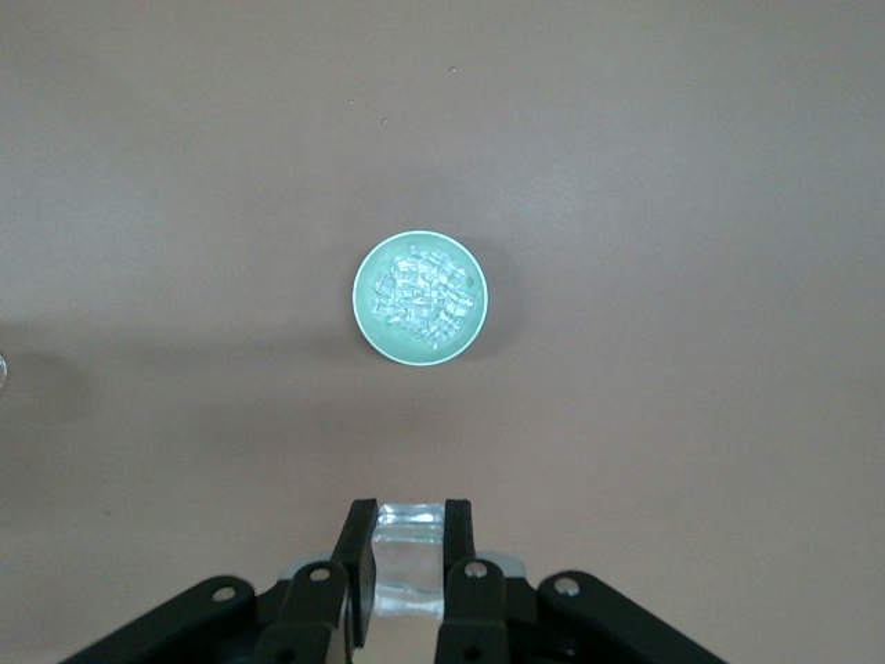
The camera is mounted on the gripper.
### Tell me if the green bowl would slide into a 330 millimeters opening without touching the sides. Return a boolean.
true

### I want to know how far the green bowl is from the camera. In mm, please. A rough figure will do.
561 millimeters

